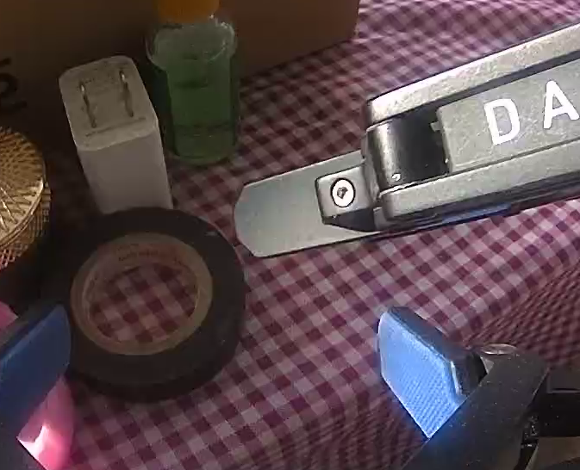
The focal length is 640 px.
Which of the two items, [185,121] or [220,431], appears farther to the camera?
[185,121]

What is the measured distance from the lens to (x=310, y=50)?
0.28m

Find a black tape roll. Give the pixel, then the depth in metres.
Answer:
(153, 303), 0.198 metres

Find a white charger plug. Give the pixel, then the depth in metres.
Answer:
(119, 139), 0.188 metres

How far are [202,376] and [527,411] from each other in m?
0.12

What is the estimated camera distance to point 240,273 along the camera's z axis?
0.20 metres

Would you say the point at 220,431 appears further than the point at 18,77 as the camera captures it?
No

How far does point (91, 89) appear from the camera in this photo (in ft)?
0.66

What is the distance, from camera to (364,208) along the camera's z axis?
4.53 inches

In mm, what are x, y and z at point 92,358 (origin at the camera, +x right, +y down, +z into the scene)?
(-57, 37, 183)

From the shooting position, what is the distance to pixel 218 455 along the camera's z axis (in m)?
0.18

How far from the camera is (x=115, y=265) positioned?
7.94 inches

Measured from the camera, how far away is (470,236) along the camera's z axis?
226 mm

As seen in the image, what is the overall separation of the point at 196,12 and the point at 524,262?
141 mm

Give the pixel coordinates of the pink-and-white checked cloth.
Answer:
(438, 286)

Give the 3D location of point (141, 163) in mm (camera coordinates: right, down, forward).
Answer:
(-46, -22, 199)

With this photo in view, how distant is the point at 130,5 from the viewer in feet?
0.68

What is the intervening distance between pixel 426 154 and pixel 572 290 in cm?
16.2

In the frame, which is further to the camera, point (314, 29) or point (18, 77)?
point (314, 29)

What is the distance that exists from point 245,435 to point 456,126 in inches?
4.82

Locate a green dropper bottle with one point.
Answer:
[192,88]
